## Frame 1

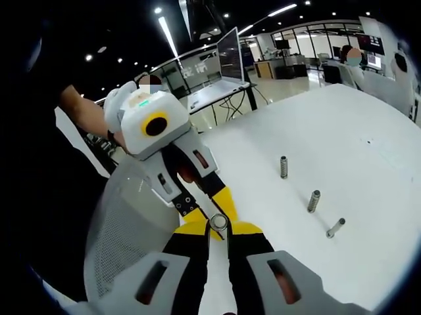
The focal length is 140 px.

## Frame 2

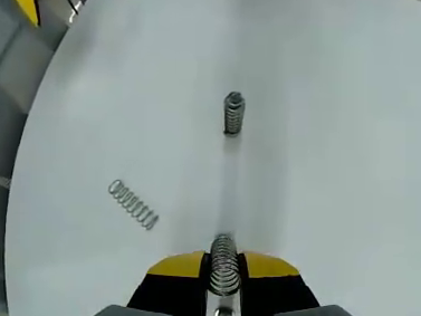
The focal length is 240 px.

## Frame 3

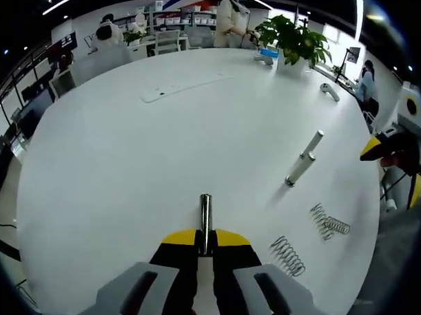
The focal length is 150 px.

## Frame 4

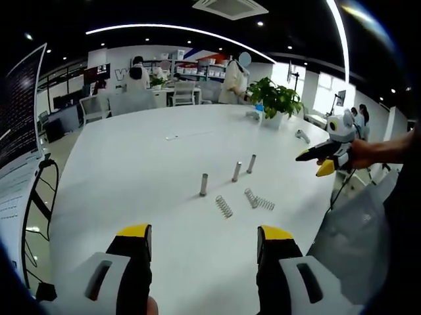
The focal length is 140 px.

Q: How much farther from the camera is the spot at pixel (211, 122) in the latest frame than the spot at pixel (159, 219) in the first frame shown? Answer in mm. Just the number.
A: 445
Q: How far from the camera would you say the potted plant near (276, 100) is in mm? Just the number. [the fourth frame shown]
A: 725
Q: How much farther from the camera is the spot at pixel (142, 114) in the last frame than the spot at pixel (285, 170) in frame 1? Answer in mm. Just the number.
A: 588
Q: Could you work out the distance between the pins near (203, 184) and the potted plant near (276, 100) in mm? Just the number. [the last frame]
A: 758
